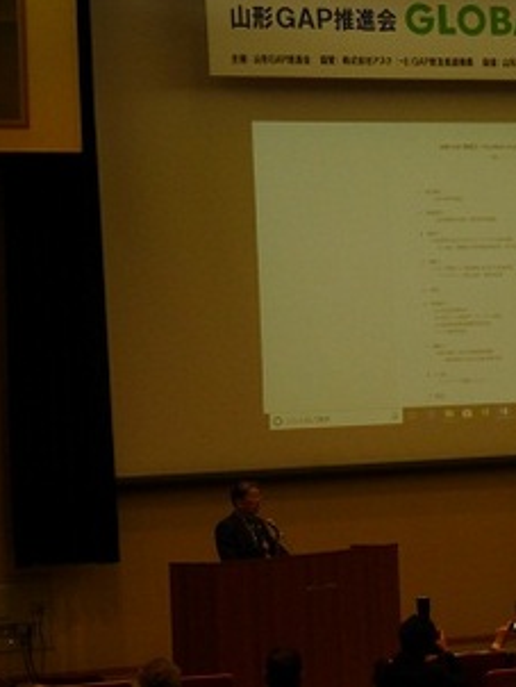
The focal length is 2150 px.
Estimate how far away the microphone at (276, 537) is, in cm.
1398.0
